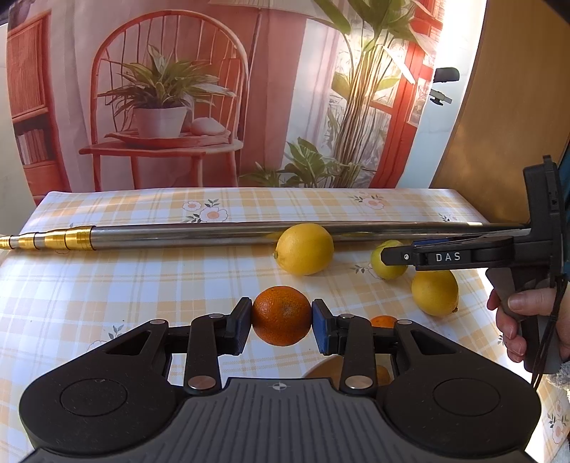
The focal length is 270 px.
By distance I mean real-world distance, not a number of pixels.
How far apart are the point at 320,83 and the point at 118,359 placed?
679 mm

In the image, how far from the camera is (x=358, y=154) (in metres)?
0.71

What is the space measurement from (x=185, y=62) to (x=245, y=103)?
0.605ft

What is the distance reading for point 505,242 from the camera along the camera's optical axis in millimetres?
140

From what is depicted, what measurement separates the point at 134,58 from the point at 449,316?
0.78 metres

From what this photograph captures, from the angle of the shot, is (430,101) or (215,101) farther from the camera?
(430,101)

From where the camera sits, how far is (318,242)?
27.1cm

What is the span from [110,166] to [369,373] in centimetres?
79.0

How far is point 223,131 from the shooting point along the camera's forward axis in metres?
0.63

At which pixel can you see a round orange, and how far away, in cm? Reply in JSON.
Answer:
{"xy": [280, 315], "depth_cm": 13.3}

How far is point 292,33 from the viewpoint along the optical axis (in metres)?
0.48

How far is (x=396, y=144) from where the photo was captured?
0.70 m

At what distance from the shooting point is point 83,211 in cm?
32.6

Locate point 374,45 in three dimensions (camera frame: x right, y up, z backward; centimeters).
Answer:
(23.5, 48.6, -50.1)

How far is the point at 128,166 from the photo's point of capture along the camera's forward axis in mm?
636

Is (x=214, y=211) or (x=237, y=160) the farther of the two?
(x=237, y=160)

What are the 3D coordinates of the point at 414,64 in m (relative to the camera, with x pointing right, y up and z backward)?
(0.363, 0.474, -0.538)

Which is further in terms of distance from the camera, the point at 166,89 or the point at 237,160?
the point at 237,160
